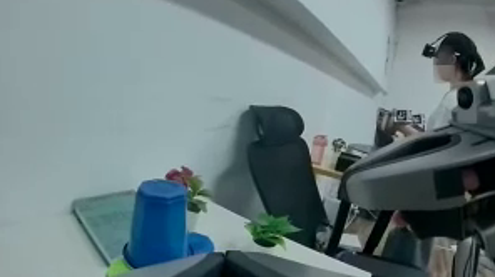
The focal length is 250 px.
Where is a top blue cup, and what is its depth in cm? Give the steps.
Location: (158, 221)
Opposite edges: (131, 223), (186, 223)
Span in pixels = 186 − 131 = 55 px
Actual span ≈ 5.3 cm
Depth = focal length × actual span / span in pixels = 250 × 5.3 / 55 = 24.1 cm
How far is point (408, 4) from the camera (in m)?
3.568
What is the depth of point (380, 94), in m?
3.766
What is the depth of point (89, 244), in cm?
45.3
